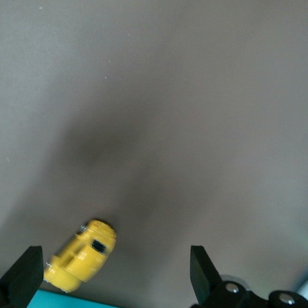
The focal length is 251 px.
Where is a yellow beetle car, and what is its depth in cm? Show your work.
Pixel: (82, 255)
Opposite edges: (54, 286), (110, 226)
Apparent size = sqrt((110 - 54)^2 + (286 - 226)^2) = 82 px
True size: about 9.8 cm
Depth = focal length * true size / apparent size = 251 * 9.8 / 82 = 30.0 cm
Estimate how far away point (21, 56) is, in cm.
25.8
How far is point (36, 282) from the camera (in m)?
0.141
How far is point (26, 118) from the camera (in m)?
0.276
